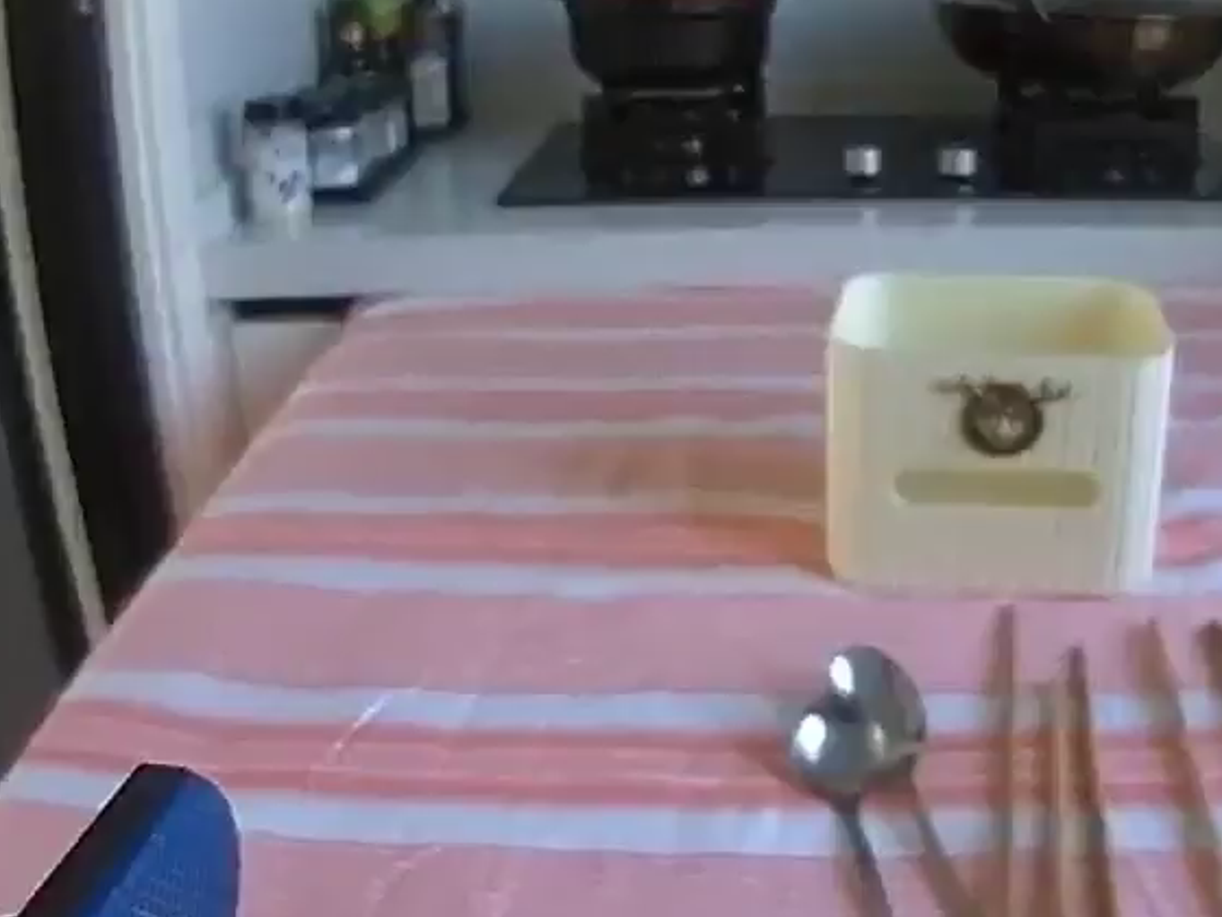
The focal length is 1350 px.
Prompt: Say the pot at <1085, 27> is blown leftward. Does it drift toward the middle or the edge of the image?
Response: The middle

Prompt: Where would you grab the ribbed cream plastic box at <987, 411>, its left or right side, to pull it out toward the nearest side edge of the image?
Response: Right

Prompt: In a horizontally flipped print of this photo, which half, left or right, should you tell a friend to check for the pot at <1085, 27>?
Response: Left

